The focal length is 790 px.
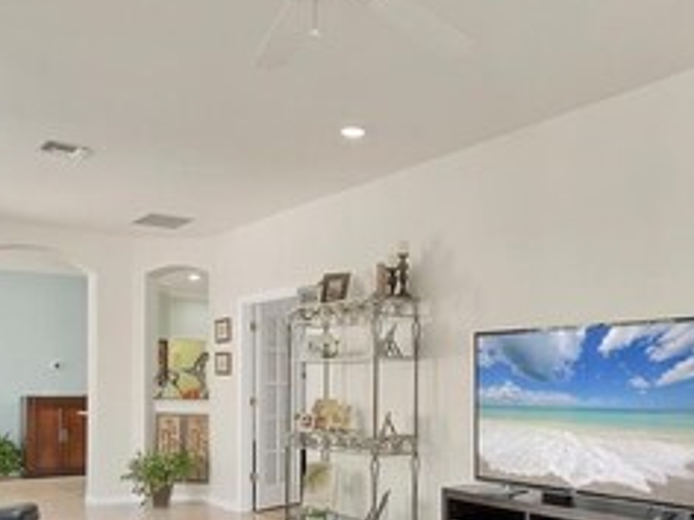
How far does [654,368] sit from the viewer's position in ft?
11.1

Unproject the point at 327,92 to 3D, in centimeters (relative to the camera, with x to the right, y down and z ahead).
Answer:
(-7, -80, 422)

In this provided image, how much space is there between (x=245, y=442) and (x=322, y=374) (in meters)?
1.51

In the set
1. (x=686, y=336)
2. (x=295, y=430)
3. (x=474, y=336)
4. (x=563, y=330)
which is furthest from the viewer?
(x=295, y=430)

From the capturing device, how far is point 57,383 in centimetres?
1056

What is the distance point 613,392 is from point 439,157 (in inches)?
87.4

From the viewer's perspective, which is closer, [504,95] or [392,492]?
[504,95]

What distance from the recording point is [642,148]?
3.94 metres

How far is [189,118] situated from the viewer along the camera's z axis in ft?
15.4

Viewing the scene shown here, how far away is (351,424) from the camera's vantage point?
573cm

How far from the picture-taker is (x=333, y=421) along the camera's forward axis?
5693 mm

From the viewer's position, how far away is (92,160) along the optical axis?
5.59m

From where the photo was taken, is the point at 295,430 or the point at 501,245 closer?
the point at 501,245

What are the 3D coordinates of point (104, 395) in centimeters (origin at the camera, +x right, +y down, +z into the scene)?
(-239, 142, 811)

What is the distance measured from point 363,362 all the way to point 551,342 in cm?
214

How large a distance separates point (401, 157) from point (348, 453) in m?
2.21

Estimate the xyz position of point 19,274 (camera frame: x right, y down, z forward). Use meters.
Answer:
(-4.04, 0.30, 10.54)

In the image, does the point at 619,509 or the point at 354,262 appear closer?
the point at 619,509

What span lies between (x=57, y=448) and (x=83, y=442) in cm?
32

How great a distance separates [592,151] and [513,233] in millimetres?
689

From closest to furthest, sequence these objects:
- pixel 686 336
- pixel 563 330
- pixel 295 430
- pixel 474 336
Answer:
1. pixel 686 336
2. pixel 563 330
3. pixel 474 336
4. pixel 295 430

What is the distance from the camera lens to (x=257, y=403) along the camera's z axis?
24.4 feet

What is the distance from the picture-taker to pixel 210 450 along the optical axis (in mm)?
7984
